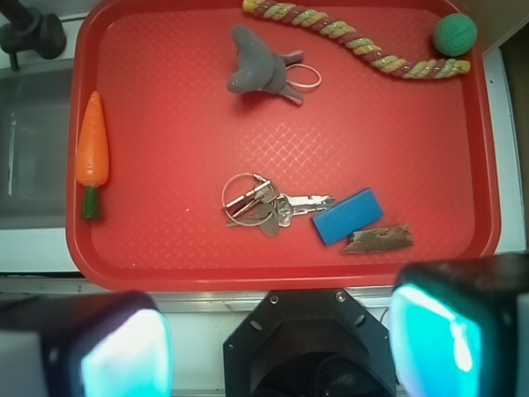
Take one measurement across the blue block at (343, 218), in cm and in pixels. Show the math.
Physical span ≈ 6.2 cm
Endpoints: (318, 232), (377, 201)
Span in pixels = √((377 − 318)² + (232 − 201)²) = 67 px
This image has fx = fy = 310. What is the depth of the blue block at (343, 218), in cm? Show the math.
Depth = focal length × physical span ÷ span in pixels = 310 × 6.2 ÷ 67 = 28.7 cm
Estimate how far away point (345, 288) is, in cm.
28.5
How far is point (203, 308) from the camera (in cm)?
29.6
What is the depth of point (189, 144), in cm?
30.3
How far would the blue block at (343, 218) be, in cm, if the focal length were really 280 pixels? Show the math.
Depth = focal length × physical span ÷ span in pixels = 280 × 6.2 ÷ 67 = 25.9 cm
